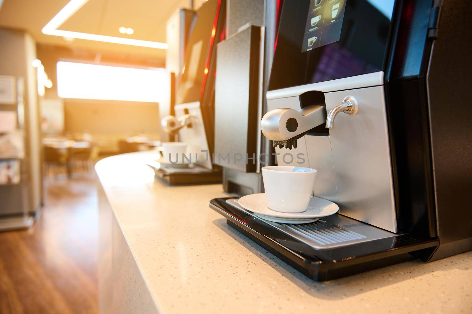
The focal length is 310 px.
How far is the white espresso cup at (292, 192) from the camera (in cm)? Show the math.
Edge pixels: (261, 173), (317, 173)
Real size ≈ 9.0 cm
Size in the image = 317 - 261 = 56 px
Depth = focal length · real size / size in the image = 310 · 9.0 / 56 = 49.8 cm
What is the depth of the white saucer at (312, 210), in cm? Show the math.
Edge pixels: (238, 202), (338, 210)
Real size ≈ 17.3 cm
Size in the image = √((338 - 238)² + (210 - 202)²) = 100 px
Depth = focal length · real size / size in the image = 310 · 17.3 / 100 = 53.6 cm
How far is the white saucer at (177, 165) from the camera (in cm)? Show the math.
Edge pixels: (155, 160), (191, 168)
Real size ≈ 14.5 cm
Size in the image = √((191 - 155)² + (168 - 160)²) = 37 px
Depth = focal length · real size / size in the image = 310 · 14.5 / 37 = 121.5 cm
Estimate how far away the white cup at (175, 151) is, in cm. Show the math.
Edge pixels: (160, 151), (186, 151)
Real size ≈ 9.8 cm
Size in the image = 186 - 160 = 26 px
Depth = focal length · real size / size in the image = 310 · 9.8 / 26 = 116.8 cm
